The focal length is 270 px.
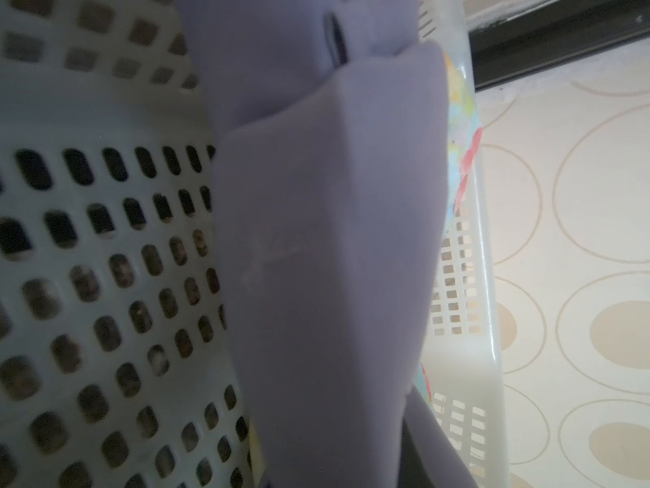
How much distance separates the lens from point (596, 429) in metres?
0.23

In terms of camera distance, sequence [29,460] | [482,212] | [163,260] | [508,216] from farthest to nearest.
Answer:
1. [508,216]
2. [482,212]
3. [163,260]
4. [29,460]

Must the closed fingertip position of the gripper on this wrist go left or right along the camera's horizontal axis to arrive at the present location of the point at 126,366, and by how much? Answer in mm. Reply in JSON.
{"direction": "left", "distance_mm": 71}

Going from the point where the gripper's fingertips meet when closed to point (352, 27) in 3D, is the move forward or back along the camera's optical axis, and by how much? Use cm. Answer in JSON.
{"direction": "back", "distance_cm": 4.3}

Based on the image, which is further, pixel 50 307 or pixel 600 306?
pixel 600 306

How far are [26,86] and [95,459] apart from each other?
0.10 m

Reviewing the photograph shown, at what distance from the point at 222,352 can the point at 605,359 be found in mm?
304

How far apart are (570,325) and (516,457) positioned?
0.16m

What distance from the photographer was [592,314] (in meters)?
0.21

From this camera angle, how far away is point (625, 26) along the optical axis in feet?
0.49

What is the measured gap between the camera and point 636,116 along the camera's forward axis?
16.8 cm

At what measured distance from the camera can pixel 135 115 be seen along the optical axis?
3.76 inches

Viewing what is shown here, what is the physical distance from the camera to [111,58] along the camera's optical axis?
0.08 meters

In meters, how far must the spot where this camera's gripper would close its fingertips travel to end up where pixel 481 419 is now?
0.19

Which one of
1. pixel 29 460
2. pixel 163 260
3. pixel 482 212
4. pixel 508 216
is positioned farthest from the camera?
pixel 508 216

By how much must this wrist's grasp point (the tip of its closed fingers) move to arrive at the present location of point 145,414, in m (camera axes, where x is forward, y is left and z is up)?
(0.001, 0.067, -0.003)

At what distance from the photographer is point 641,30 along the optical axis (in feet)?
0.48

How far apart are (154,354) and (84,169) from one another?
0.06m

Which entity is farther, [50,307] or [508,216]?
[508,216]

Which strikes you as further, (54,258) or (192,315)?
(192,315)

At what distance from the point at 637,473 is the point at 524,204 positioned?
257 millimetres

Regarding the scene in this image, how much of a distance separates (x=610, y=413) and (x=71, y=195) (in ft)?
1.28

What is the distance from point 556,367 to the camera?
23.5 cm

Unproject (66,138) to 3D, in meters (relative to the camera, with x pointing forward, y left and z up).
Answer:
(0.084, 0.073, 0.028)

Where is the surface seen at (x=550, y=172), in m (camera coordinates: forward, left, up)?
(0.199, -0.177, 0.053)

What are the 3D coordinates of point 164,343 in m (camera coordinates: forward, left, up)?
(0.103, 0.057, -0.033)

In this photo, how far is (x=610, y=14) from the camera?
14.9 cm
